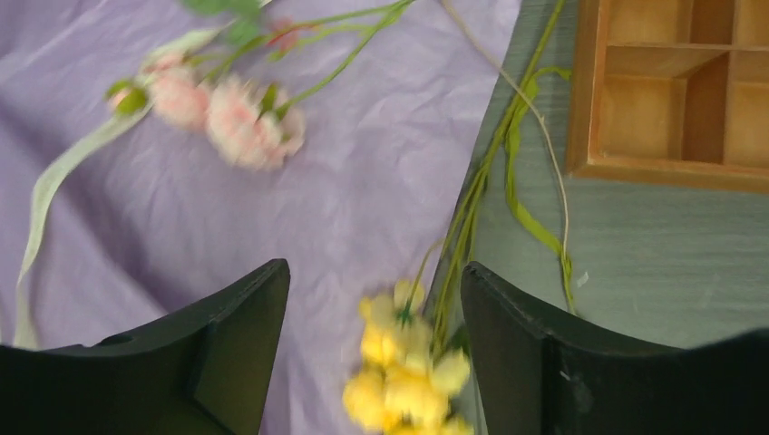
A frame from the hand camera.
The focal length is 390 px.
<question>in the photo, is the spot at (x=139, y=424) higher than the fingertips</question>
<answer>No.</answer>
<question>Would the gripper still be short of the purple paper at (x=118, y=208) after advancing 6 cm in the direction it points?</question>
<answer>Yes.</answer>
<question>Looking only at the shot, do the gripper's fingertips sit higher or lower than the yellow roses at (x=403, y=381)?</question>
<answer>Higher.</answer>
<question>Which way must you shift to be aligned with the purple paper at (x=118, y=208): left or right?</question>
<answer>Left.</answer>
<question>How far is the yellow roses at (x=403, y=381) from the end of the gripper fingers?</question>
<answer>14.4 cm.</answer>
